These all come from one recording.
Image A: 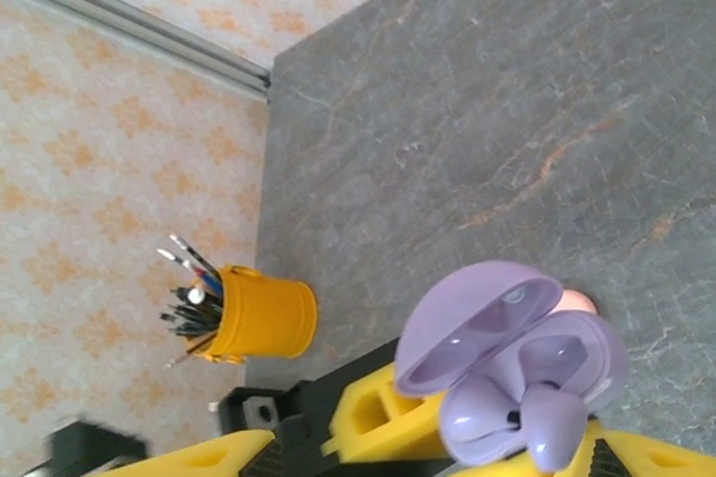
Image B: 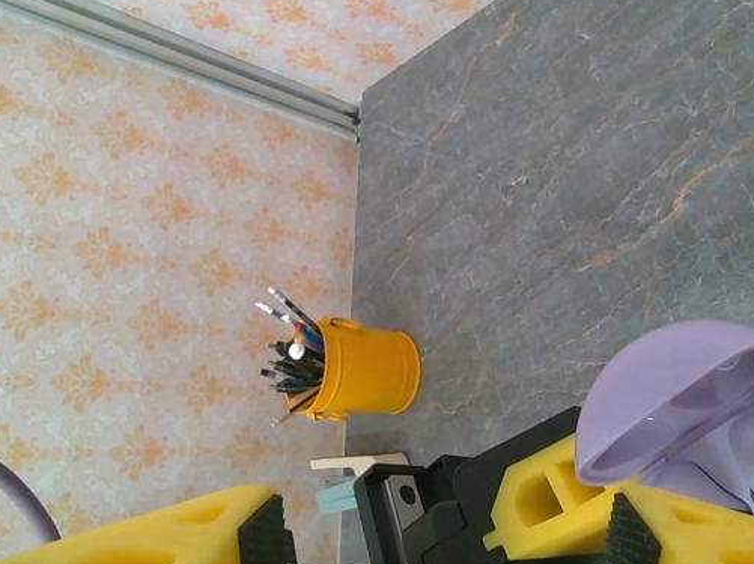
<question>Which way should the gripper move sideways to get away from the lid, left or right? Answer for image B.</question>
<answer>Left.</answer>
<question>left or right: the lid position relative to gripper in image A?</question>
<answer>Right.</answer>
